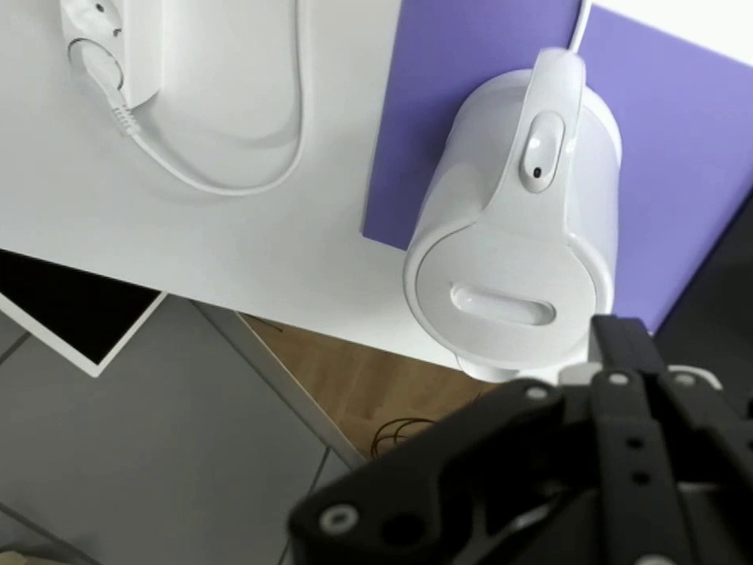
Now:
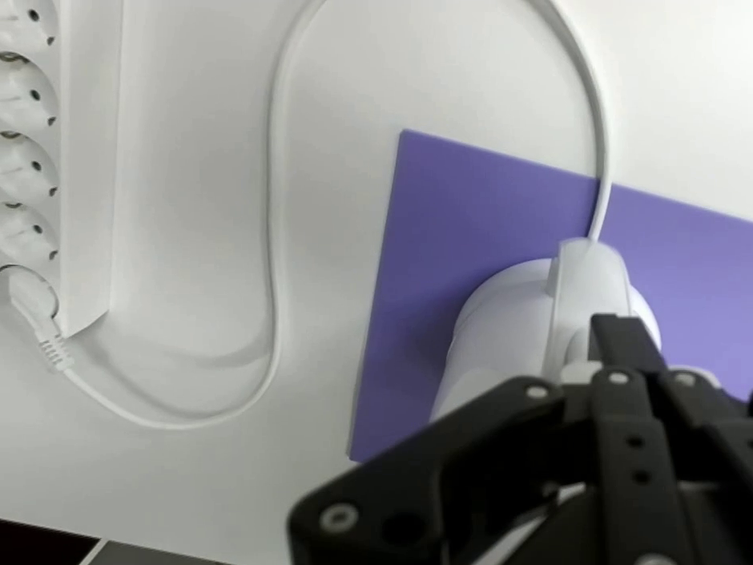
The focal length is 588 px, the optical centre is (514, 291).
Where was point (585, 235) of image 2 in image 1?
[566, 46]
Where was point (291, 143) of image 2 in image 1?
out of view
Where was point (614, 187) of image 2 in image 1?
[594, 6]
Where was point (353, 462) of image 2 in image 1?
[365, 239]
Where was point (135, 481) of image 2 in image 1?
[186, 242]
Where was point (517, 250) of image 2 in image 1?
[508, 60]
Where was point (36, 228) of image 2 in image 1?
[98, 7]
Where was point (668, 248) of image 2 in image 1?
[634, 67]
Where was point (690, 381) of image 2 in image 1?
on the gripper
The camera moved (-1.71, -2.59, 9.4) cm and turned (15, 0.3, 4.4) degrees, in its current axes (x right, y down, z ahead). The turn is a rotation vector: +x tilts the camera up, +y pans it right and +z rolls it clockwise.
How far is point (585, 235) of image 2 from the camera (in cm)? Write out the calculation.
Same point in image 1: (566, 46)
Lens distortion: small
With the camera's turn undone = (566, 46) rotated by (-15, -0.3, -4.4) degrees = (547, 209)
Shift in x = 547 - 585 = -38 px
Pixels from centre = 547 - 514 = 33 px
Depth = (focal length × move right - pixels from centre × move ahead) / shift = (588 × (-1.71) - 33 × 9.4) / (-38) = (-1005.48 - 310.2) / (-38) = -1315.68 / (-38) = 34.6 cm
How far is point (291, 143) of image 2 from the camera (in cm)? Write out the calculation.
Same point in image 1: out of view, so can't triangulate
Depth by eye ≈ 34.5 cm
